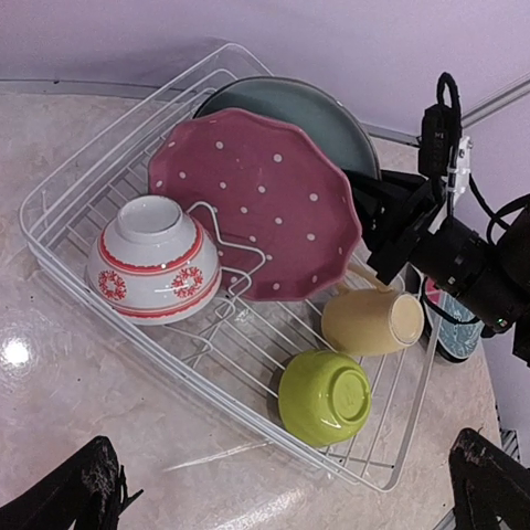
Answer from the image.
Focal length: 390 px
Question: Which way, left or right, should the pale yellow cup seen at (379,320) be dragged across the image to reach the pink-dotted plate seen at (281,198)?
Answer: Left

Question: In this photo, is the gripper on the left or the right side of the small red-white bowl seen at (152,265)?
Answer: Right

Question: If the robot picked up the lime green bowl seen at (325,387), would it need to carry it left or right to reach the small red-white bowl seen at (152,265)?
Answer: Left

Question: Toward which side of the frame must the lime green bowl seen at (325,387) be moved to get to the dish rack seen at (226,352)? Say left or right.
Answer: Left

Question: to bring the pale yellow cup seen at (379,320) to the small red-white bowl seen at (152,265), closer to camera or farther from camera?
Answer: Closer

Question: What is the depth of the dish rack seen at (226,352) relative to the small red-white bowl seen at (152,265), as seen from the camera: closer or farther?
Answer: Farther

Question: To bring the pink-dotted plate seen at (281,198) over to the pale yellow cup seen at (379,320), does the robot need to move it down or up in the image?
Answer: Down

